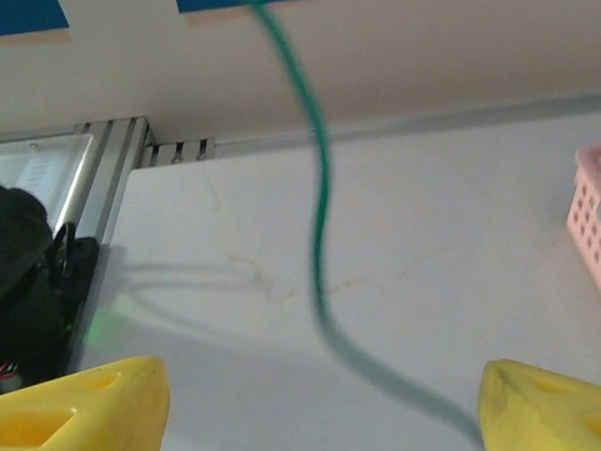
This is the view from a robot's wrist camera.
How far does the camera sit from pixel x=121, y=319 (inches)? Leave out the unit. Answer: 16.4
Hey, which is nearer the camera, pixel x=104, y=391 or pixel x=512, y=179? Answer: pixel x=104, y=391
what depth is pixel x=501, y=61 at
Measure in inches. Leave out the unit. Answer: 23.9
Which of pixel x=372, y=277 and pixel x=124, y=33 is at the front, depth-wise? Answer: pixel x=372, y=277
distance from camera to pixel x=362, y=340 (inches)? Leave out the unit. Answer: 14.9
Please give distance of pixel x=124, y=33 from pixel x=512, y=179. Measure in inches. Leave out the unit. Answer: 17.7
